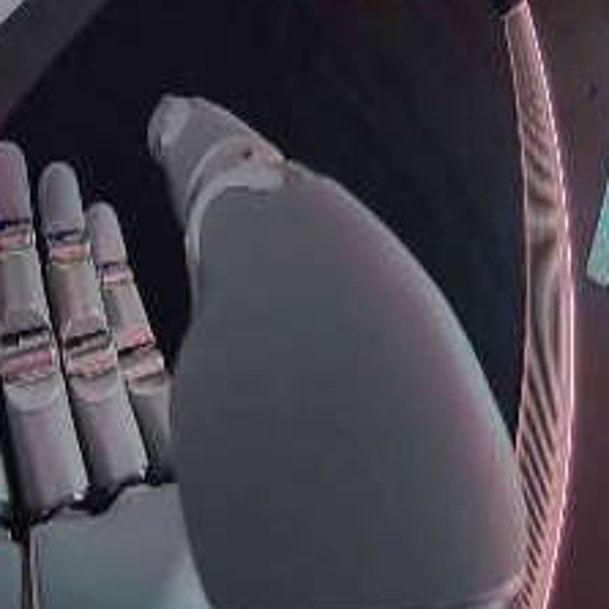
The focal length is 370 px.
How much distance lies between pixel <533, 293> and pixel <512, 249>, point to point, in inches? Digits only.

11.2

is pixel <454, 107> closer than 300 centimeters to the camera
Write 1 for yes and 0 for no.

1

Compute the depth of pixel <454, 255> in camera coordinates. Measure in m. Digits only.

1.357

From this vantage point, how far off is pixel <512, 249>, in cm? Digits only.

177.3

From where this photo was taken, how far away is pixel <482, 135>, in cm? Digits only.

171.7

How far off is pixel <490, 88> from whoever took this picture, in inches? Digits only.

76.1

